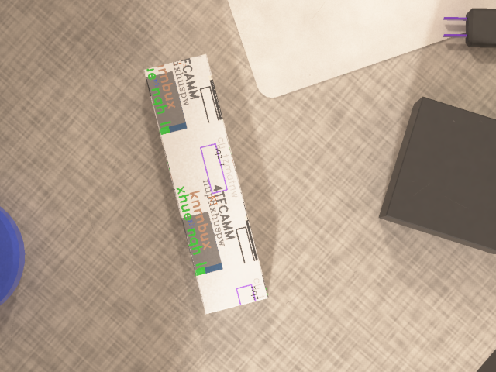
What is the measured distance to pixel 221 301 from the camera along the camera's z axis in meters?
1.075

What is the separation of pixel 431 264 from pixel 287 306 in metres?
0.112

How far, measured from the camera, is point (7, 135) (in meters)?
1.118

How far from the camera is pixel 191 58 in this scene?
1083mm

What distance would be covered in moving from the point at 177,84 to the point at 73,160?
103 millimetres

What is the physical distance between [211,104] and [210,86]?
0.013 meters

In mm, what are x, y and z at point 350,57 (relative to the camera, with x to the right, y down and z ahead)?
(77, -96, 1121)

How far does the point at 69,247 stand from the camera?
111.5cm

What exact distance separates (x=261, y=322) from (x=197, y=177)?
0.122 meters

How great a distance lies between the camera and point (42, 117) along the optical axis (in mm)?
1119

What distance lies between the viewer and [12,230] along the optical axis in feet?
3.554

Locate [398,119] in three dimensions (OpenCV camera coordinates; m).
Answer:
(0.113, -0.050, 1.121)

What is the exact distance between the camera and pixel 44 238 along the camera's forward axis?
3.658 ft

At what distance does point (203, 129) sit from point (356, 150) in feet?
0.398

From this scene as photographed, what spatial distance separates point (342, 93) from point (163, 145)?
5.67 inches

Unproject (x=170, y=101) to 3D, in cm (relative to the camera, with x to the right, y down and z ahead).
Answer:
(-5.6, -6.1, 108.1)

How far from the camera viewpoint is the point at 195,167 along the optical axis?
1.079 m

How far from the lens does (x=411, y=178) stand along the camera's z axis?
3.492 ft
